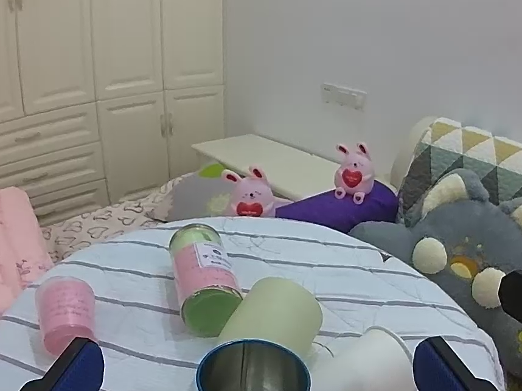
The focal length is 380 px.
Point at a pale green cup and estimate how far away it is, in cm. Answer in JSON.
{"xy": [272, 316], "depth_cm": 30.9}
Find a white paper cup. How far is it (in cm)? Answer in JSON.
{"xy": [362, 389], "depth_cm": 25.5}
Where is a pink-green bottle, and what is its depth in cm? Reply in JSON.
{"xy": [204, 280], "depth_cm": 36.1}
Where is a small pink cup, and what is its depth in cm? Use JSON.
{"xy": [65, 313], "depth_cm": 32.1}
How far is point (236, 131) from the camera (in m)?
2.163
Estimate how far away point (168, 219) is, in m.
1.411
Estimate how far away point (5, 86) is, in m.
1.424
